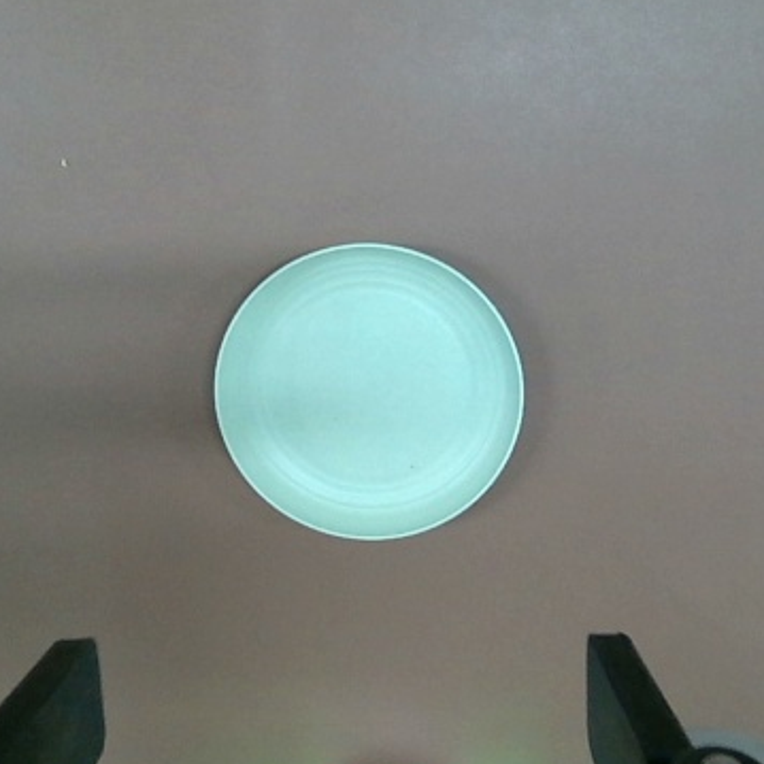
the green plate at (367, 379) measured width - 22.3 cm.
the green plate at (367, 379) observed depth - 61.1 cm.
